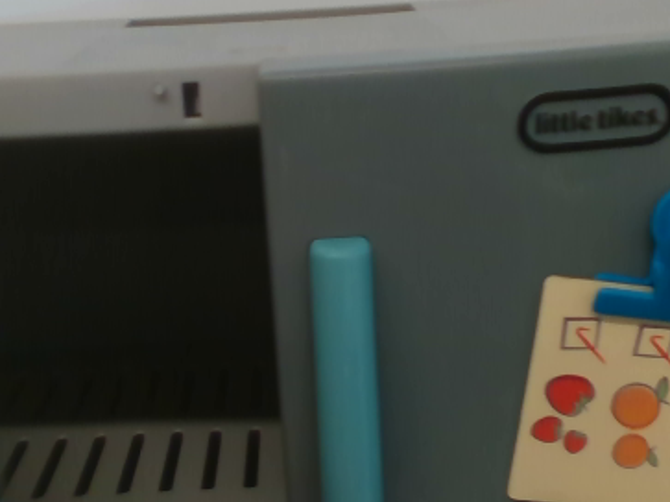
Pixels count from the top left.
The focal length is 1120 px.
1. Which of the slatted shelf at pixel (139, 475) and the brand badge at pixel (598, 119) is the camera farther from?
the slatted shelf
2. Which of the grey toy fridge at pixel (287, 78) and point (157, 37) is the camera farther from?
point (157, 37)
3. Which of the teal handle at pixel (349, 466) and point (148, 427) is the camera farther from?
point (148, 427)
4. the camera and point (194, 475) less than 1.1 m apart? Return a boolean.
true
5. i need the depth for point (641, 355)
33.6 cm
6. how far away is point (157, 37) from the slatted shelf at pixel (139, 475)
17.6 cm
